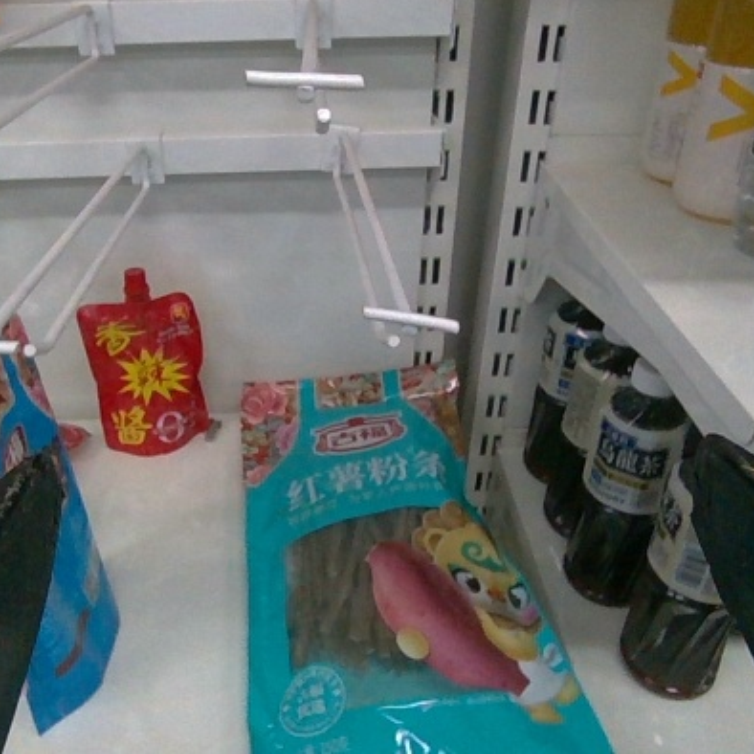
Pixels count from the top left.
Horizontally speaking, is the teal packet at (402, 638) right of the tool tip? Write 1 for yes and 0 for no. 1
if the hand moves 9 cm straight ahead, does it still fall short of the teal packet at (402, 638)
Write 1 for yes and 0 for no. 1
